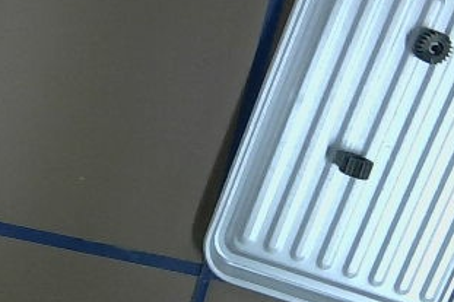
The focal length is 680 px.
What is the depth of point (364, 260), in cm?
48.2
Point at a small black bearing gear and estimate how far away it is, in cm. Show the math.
Position in the image: (434, 44)
Edges: (416, 38), (448, 54)
Apparent size = sqrt((448 - 416)^2 + (54 - 38)^2) = 36 px
Actual size ≈ 2.3 cm
Distance from the camera = focal length * actual size / apparent size = 680 * 2.3 / 36 = 43.4 cm
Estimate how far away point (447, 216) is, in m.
0.475
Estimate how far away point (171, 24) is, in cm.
44.8
